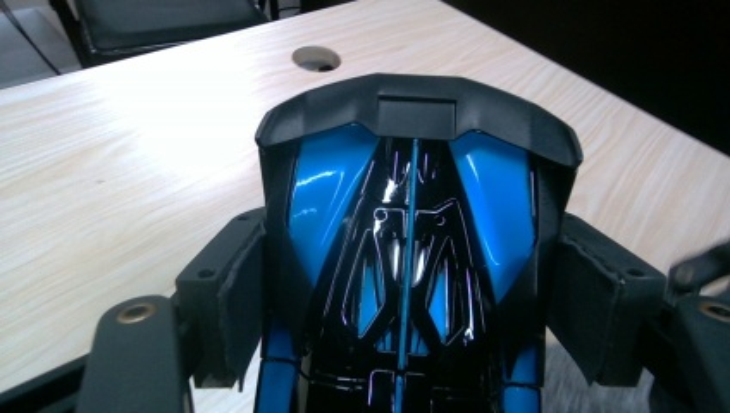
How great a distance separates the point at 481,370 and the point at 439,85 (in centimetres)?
6.1

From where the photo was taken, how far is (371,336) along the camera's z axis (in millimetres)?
78

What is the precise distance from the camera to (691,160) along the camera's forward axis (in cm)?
36.6

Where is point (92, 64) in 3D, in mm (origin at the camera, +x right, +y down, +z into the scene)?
(-582, -304, 789)

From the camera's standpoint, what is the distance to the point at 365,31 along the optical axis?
42.9 centimetres

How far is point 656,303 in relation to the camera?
6.2cm

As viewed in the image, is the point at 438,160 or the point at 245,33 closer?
the point at 438,160

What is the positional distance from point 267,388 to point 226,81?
0.315 m

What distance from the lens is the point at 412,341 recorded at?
77 millimetres

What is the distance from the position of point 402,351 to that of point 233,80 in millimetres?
322

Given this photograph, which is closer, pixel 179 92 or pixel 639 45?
pixel 179 92

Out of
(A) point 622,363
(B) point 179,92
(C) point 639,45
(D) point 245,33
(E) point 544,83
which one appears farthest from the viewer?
(C) point 639,45

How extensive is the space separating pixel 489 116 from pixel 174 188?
23.2 centimetres

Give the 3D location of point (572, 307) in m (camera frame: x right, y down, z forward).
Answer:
(0.042, 0.020, 0.075)

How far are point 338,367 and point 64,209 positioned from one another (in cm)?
23.8

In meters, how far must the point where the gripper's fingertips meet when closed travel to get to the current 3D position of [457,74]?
0.334

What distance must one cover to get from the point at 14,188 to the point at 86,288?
0.094 m

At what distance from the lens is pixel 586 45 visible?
0.508 m

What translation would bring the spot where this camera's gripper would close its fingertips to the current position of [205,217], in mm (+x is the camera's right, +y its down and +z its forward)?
(-113, 0, 127)

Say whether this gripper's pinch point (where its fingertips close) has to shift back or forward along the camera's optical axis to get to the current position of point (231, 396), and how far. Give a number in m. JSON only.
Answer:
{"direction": "forward", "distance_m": 0.067}

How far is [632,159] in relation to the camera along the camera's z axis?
35.2cm

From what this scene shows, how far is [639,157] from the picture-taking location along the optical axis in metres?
0.357

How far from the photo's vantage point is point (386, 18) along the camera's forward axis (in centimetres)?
45.7

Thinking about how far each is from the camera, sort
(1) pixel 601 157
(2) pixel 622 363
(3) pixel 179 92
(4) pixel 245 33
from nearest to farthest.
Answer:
(2) pixel 622 363, (3) pixel 179 92, (1) pixel 601 157, (4) pixel 245 33

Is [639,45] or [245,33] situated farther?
[639,45]

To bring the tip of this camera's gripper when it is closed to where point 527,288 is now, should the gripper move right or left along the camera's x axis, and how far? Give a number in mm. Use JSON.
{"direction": "right", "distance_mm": 24}

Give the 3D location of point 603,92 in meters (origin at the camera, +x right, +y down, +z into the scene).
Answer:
(0.274, -0.132, 0.426)
